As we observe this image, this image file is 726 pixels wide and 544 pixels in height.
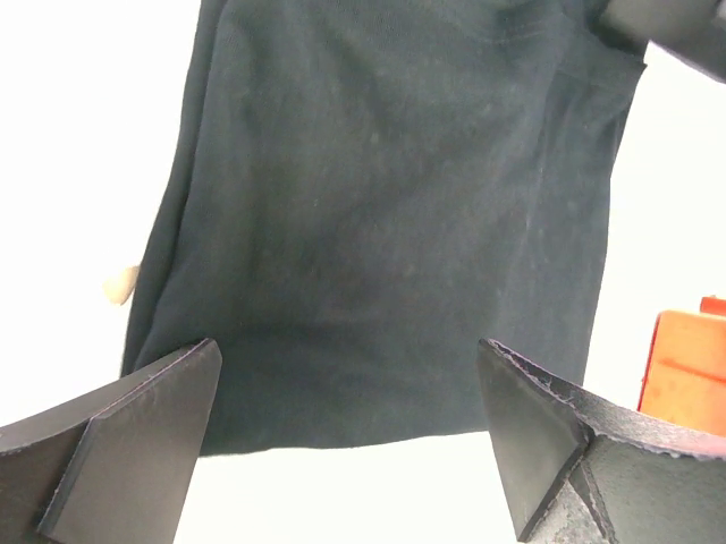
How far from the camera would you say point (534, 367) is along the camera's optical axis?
0.113 metres

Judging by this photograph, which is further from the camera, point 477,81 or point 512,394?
point 477,81

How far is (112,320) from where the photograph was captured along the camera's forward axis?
0.138 meters

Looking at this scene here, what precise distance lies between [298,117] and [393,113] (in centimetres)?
3.6

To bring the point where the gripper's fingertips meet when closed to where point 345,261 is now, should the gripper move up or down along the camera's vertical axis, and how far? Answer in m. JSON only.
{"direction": "up", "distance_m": 0.030}

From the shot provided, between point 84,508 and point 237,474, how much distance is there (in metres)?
0.102

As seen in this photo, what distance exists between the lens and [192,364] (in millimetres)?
124

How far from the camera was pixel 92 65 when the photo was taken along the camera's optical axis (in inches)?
4.85

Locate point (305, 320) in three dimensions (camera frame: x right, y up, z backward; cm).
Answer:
(-2.4, -1.6, -16.2)

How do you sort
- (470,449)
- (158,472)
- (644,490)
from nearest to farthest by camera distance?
1. (644,490)
2. (158,472)
3. (470,449)

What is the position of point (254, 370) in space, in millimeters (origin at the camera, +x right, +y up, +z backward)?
(-41, -34, -158)

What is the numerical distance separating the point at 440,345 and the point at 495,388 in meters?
0.069

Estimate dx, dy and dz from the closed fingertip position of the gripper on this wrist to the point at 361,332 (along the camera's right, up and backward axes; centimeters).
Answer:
(0.5, 0.2, -2.7)

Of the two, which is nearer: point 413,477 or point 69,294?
point 69,294

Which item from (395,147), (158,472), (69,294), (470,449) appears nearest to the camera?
(158,472)

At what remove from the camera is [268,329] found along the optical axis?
0.157 m

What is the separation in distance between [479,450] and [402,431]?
87mm

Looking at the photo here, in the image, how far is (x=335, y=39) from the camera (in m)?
0.153

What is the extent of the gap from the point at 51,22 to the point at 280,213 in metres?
0.079

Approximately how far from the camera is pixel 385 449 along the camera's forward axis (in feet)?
0.704

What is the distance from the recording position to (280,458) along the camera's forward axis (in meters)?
0.182

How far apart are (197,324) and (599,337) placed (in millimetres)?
278

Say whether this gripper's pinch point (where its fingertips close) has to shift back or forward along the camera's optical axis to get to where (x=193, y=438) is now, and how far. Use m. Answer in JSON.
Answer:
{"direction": "back", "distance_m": 0.024}

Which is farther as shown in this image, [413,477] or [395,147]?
[413,477]

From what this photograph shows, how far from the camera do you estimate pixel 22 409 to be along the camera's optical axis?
0.423ft

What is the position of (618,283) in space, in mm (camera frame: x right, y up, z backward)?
(178, -6, -315)

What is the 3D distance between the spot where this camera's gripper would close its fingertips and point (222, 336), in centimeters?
4.2
